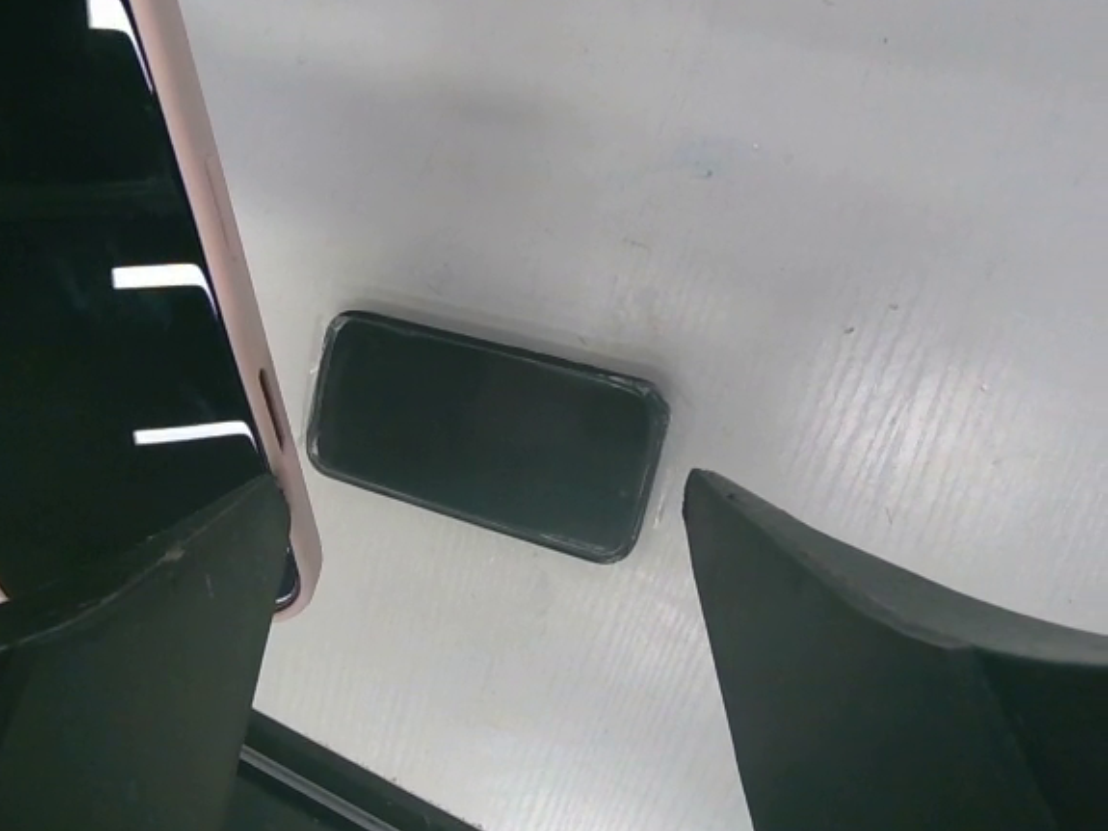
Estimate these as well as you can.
Report the depth value at the phone near x=536, y=448. I need it in centimeters. 30.4 centimeters or so.
Could you tell me whether the phone near x=536, y=448 would fit into a gap 4 centimeters wide? nope
Before I go further, how long is the phone near x=536, y=448? I need it in centimeters. It's about 15.1 centimeters long.
